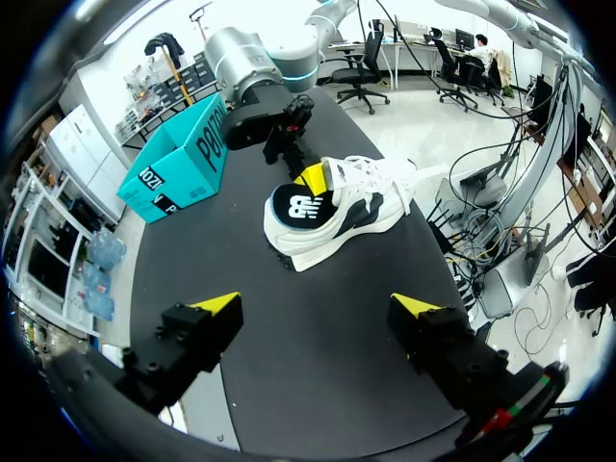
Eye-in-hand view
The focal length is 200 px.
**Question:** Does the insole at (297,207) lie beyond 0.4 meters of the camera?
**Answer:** no

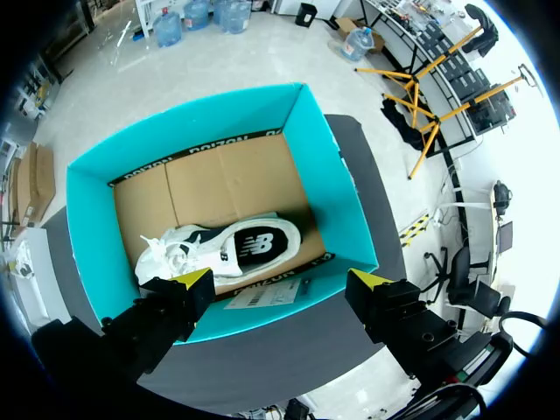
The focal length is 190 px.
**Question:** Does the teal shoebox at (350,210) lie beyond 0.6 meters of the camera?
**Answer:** no

